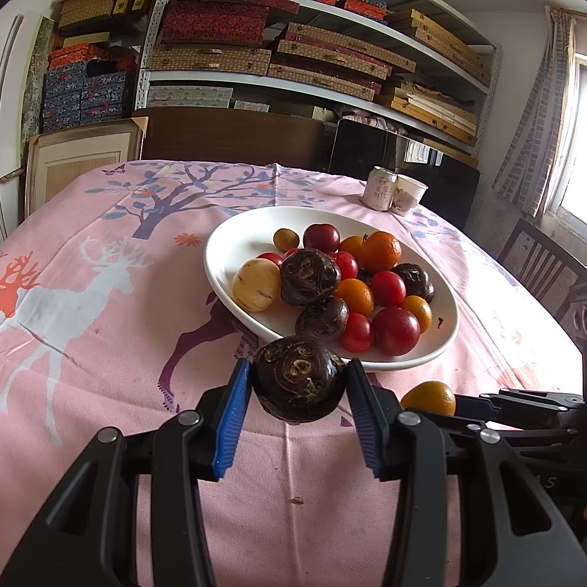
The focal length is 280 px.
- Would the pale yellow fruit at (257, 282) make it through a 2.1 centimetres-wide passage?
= No
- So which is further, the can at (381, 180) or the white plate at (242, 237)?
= can
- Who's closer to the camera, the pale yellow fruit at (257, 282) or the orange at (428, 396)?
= orange
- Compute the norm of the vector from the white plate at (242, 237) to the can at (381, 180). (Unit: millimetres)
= 386
